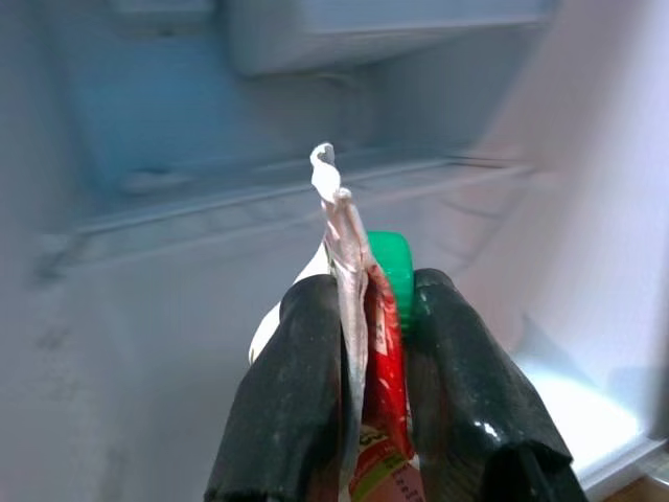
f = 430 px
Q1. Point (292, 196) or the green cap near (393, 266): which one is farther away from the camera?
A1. point (292, 196)

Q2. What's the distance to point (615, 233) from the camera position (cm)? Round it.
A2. roughly 30 cm

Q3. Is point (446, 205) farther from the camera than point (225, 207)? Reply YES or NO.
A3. YES

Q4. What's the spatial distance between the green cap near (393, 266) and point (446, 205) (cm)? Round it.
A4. roughly 36 cm

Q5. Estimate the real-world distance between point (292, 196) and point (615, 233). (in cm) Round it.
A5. roughly 25 cm

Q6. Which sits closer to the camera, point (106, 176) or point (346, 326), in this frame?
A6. point (346, 326)

